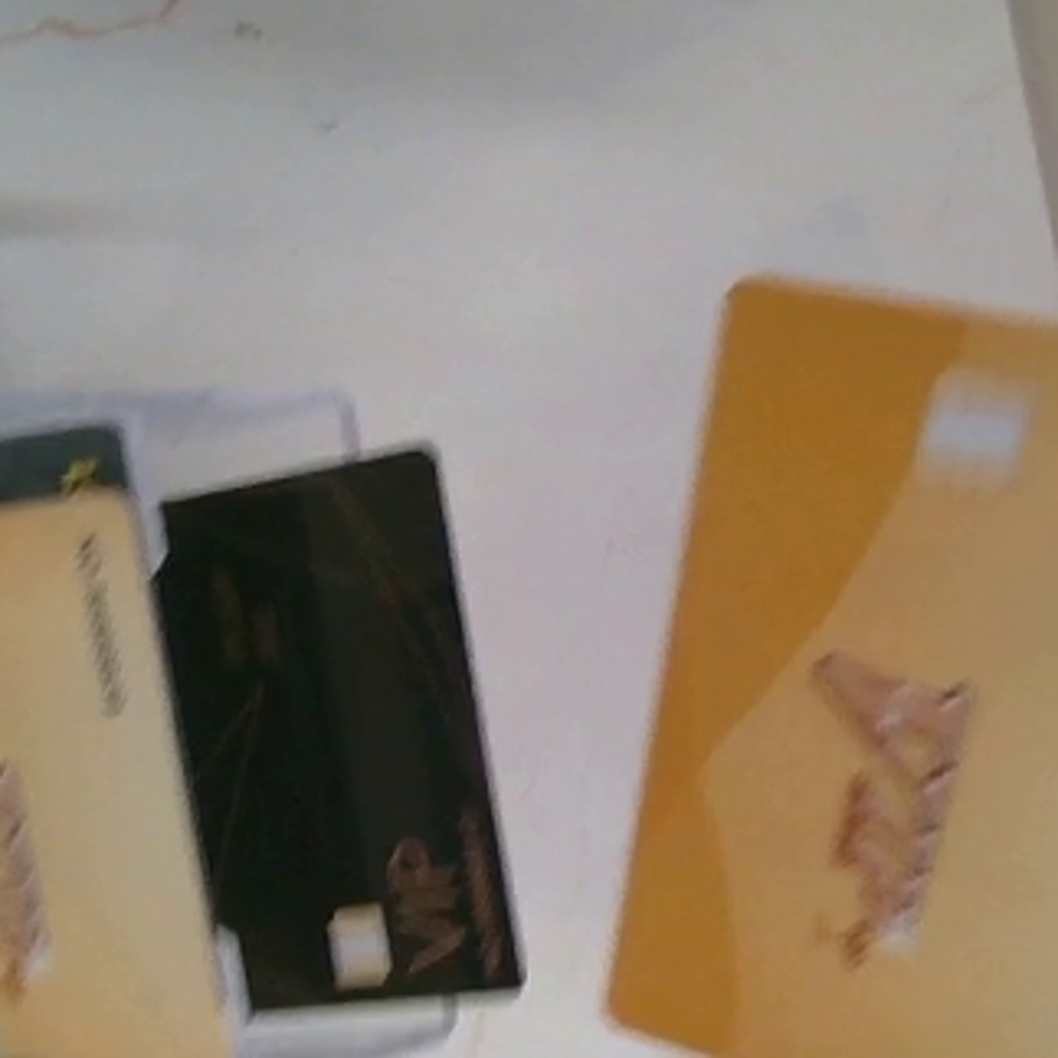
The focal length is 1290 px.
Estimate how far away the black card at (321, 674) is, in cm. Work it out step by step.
Physical span ≈ 8.2 cm
Edges: (288, 480), (376, 997)
Span in the image = √((376 − 288)² + (997 − 480)²) = 524 px
Distance = focal length × physical span / span in the image = 1290 × 8.2 / 524 = 20.2 cm
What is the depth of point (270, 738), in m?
0.20
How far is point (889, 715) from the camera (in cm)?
12.9
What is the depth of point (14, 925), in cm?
17.7
